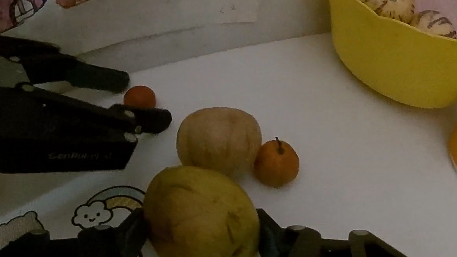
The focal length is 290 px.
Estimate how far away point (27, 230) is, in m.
0.158
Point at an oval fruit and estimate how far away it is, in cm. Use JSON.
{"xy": [203, 222], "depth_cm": 10.3}
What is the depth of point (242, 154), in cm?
15.5
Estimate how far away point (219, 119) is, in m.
0.159
